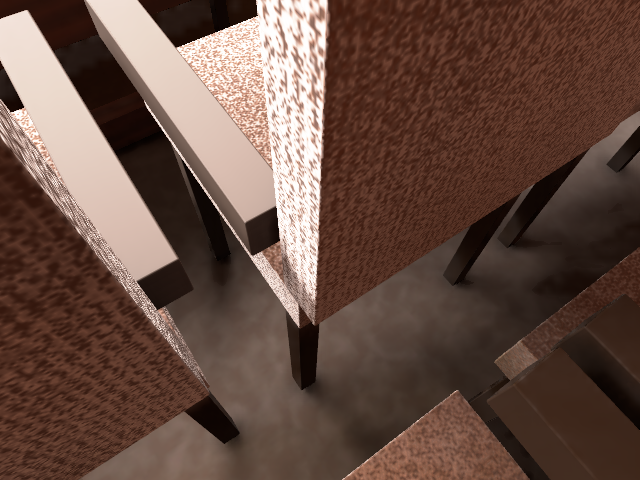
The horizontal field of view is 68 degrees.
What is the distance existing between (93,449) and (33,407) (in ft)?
0.421

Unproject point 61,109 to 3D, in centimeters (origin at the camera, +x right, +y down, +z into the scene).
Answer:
(-24.8, -12.5, 45.3)

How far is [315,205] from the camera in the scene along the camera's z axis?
30.0 cm

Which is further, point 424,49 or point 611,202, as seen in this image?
point 611,202

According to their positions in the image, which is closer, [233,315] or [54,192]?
[54,192]

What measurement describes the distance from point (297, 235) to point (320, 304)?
0.097m

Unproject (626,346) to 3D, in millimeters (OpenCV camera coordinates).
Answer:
(227, 79, 349)

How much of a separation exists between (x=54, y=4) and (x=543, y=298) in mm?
1209

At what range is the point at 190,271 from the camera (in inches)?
43.27

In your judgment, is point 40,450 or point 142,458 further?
point 142,458

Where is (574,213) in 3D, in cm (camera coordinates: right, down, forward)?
(65.1, -6.8, 120.7)

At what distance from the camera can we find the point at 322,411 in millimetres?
951

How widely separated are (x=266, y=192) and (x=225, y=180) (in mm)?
39

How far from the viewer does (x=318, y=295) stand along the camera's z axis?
0.419 meters

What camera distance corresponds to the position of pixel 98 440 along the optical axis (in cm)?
36.9

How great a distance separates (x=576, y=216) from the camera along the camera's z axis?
120.3 centimetres

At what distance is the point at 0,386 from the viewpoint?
237 millimetres

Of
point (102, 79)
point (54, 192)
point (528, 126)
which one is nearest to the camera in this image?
point (54, 192)

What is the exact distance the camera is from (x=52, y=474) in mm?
366

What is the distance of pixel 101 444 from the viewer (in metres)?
0.380

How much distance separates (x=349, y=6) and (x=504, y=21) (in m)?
0.121

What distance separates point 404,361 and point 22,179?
0.937 meters

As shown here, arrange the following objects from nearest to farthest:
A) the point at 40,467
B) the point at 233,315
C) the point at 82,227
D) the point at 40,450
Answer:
the point at 82,227
the point at 40,450
the point at 40,467
the point at 233,315
